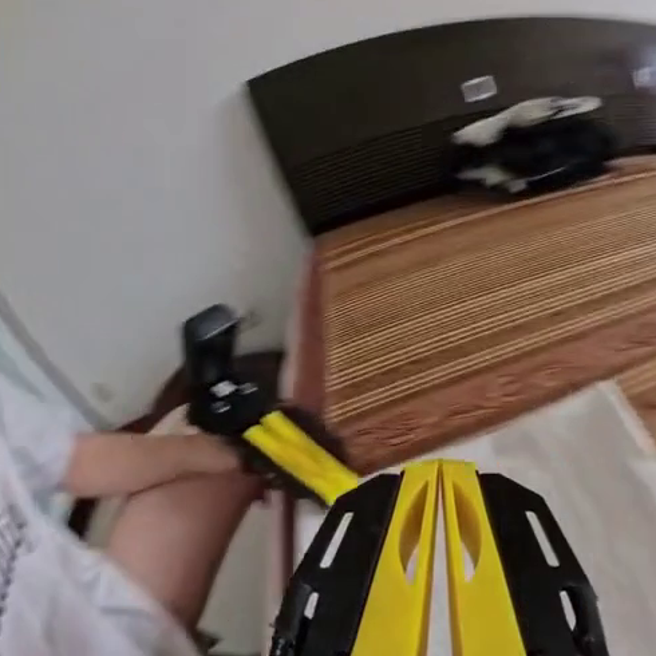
[request] Along the viewing direction, how far away is the point at (447, 220)? Reply in plain English.
[reply] I'd estimate 89.7 cm.
[request] Along the viewing direction, how far away is the point at (636, 193)? Reply in plain English.
[reply] I'd estimate 67.5 cm.
[request] Along the viewing direction, how far away is the point at (351, 260)? Reply in plain English.
[reply] I'd estimate 89.9 cm.
[request] Along the viewing direction, how far away is the point at (637, 579)? Reply in plain English.
[reply] I'd estimate 15.0 cm.
